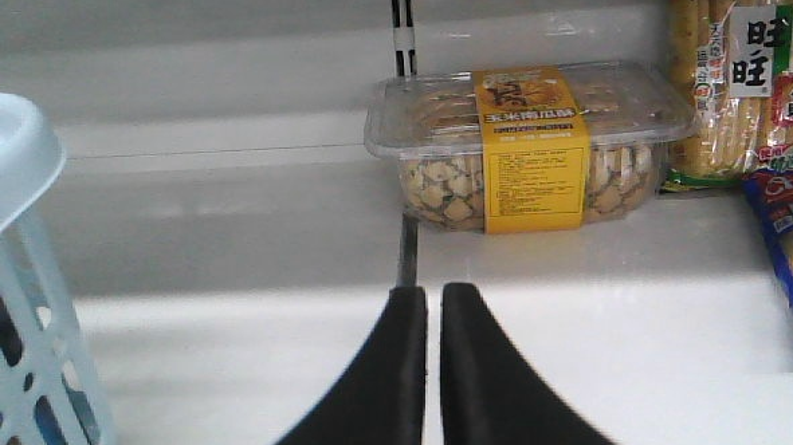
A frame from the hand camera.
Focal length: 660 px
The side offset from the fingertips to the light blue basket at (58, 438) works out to 15.3 cm to the left.
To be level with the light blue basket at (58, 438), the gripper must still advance 11.7 cm.
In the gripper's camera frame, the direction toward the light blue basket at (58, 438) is down.
